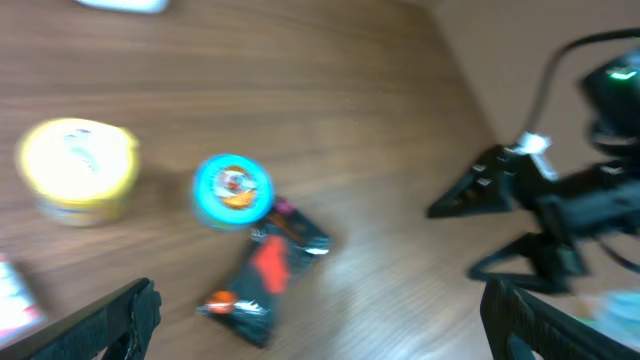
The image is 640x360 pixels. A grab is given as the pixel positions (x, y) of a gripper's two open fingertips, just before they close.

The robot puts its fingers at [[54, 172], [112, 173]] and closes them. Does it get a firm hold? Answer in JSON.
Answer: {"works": false, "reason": "too_narrow"}

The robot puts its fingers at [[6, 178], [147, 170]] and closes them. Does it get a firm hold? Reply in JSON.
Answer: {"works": true}

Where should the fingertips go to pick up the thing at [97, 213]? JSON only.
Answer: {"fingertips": [[6, 174], [147, 171]]}

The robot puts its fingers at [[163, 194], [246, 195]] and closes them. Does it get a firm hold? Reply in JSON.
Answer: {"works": false, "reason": "finger_hits_object"}

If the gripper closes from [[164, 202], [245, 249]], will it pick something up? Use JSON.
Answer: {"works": false, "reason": "slips"}

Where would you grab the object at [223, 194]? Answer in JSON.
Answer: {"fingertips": [[196, 166], [258, 226]]}

